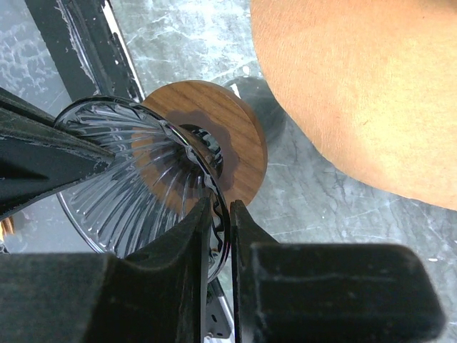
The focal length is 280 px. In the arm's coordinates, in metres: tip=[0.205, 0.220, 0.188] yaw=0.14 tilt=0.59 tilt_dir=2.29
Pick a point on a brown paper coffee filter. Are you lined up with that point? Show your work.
Brown paper coffee filter: at (357, 86)
Where the gripper would land: (247, 176)
Gap right in the image: about 0.053 m
Gap up in the image: about 0.063 m
Image right, in the arm's axes = (cos(yaw), sin(yaw)) = (cos(0.14), sin(0.14)) = (0.990, 0.140)
Image up, in the arm's axes = (-sin(yaw), cos(yaw)) = (-0.140, 0.990)
Move = gap right * image right + gap up * image up = 0.053 * (0.990, 0.140) + 0.063 * (-0.140, 0.990) = (0.044, 0.070) m
Goal = tip + move = (0.205, 0.220) + (0.044, 0.070) = (0.249, 0.290) m
Length of the move = sqrt(0.044^2 + 0.070^2) = 0.083 m
Lined up (within 0.02 m)? 0.083 >= 0.02, so no
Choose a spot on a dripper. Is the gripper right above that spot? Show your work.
Dripper: at (136, 179)
Where the gripper would land: (247, 176)
Gap right in the image: about -0.071 m
Gap up in the image: about -0.005 m
Image right, in the arm's axes = (cos(yaw), sin(yaw)) = (cos(0.14), sin(0.14)) = (0.990, 0.140)
Image up, in the arm's axes = (-sin(yaw), cos(yaw)) = (-0.140, 0.990)
Move = gap right * image right + gap up * image up = -0.071 * (0.990, 0.140) + (-0.005) * (-0.140, 0.990) = (-0.070, -0.015) m
Goal = tip + move = (0.205, 0.220) + (-0.070, -0.015) = (0.135, 0.205) m
Length of the move = sqrt((-0.070)^2 + (-0.015)^2) = 0.072 m
Lined up (within 0.02 m)? 0.072 >= 0.02, so no
